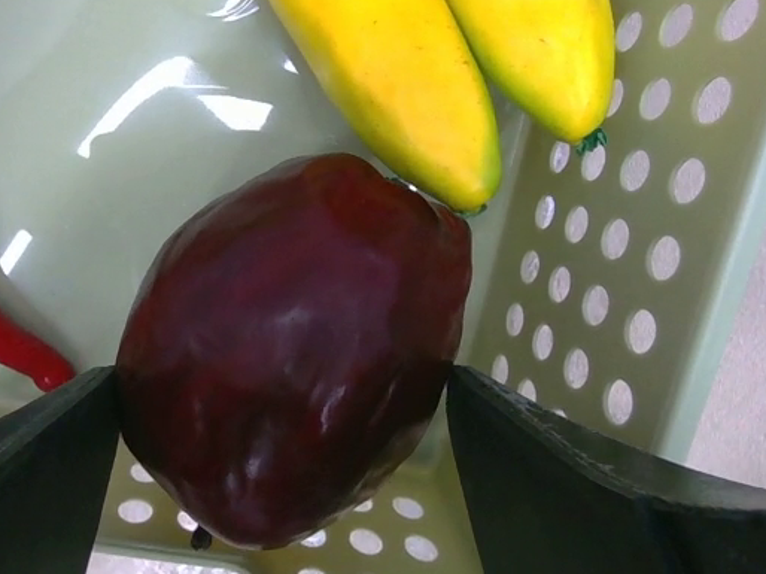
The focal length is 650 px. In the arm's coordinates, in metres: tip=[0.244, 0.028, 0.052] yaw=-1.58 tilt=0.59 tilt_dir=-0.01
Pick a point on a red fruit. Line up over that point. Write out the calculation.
Red fruit: pixel (288, 349)
Where the gripper would land: (282, 383)
Offset right in the image ≈ 0.002 m
Offset up in the image ≈ 0.020 m
Image right, in the arm's axes = (cos(yaw), sin(yaw)) = (cos(-1.58), sin(-1.58)) = (-0.009, -1.000)
Image up, in the arm's axes = (-sin(yaw), cos(yaw)) = (1.000, -0.009)
Move = offset right · image right + offset up · image up = 0.002 · (-0.009, -1.000) + 0.020 · (1.000, -0.009) = (0.020, -0.002) m
Target = tip + move = (0.244, 0.028) + (0.020, -0.002) = (0.264, 0.026) m
Length of the move = √(0.020² + (-0.002)²) = 0.02010 m
Lined up before the move (within 0.02 m)? 0.02010 ≥ 0.02, so no
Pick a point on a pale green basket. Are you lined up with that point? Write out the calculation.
Pale green basket: pixel (121, 96)
Where the gripper would land: (282, 383)
Offset right in the image ≈ -0.043 m
Offset up in the image ≈ 0.066 m
Image right, in the arm's axes = (cos(yaw), sin(yaw)) = (cos(-1.58), sin(-1.58)) = (-0.009, -1.000)
Image up, in the arm's axes = (-sin(yaw), cos(yaw)) = (1.000, -0.009)
Move = offset right · image right + offset up · image up = -0.043 · (-0.009, -1.000) + 0.066 · (1.000, -0.009) = (0.066, 0.042) m
Target = tip + move = (0.244, 0.028) + (0.066, 0.042) = (0.310, 0.070) m
Length of the move = √(0.066² + 0.042²) = 0.078 m
Lined up (within 0.02 m)? 0.078 ≥ 0.02, so no
